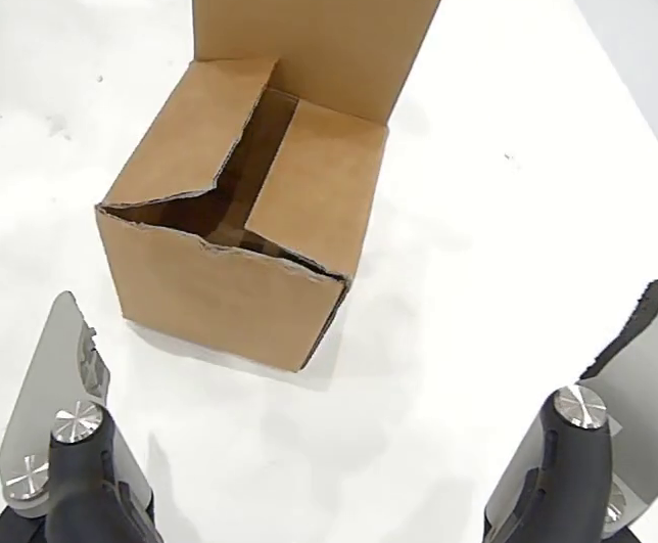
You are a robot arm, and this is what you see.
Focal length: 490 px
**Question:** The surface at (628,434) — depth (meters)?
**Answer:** 0.074 m

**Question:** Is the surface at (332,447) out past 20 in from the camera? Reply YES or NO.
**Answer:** NO

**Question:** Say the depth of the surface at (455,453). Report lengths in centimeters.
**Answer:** 22.5 cm

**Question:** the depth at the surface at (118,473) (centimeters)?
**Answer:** 8.3 cm

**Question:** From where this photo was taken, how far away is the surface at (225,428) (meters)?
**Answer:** 0.211 m

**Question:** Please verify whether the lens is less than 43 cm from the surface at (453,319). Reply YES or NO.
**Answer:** YES

